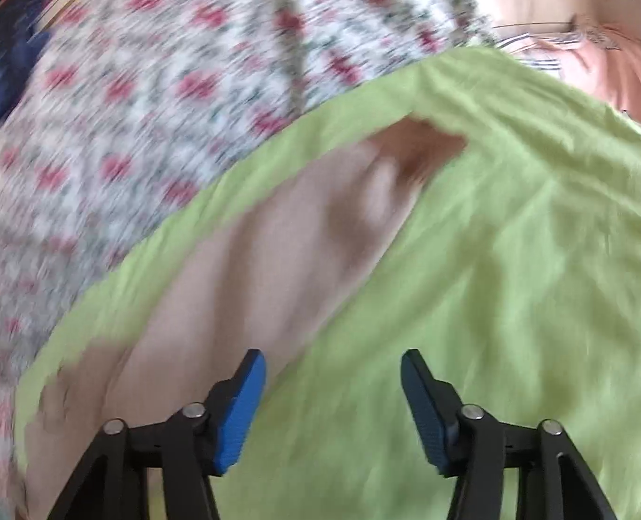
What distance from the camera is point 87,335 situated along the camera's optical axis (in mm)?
283

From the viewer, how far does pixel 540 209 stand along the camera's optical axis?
131 mm

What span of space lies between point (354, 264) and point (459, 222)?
0.07 m

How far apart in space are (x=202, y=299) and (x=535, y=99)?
13.31 inches

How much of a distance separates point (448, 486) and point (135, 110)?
1.410 ft

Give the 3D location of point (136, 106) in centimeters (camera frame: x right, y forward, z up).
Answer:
(-22.1, 26.1, 19.0)

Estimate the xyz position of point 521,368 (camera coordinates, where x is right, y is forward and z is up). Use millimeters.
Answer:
(87, 96, -45)

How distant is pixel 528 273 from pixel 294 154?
217mm

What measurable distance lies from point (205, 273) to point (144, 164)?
0.654 feet

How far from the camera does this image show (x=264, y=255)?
20.6cm

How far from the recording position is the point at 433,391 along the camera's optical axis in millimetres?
79

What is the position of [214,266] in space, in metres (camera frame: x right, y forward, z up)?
(-0.086, 0.224, -0.004)

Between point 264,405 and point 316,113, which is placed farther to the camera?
point 316,113

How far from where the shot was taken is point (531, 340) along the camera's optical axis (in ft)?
0.33

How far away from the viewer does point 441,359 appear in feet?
0.39

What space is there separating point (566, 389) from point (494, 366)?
0.123 feet

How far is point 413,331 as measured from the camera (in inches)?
5.22

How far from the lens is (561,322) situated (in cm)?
9.6

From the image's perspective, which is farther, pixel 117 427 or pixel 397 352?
pixel 397 352

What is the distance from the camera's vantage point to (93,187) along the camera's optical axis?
11.00 inches

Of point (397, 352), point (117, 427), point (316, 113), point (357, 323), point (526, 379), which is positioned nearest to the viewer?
point (117, 427)

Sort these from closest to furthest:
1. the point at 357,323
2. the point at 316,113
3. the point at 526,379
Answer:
the point at 526,379
the point at 357,323
the point at 316,113

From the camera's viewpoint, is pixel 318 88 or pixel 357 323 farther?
pixel 318 88
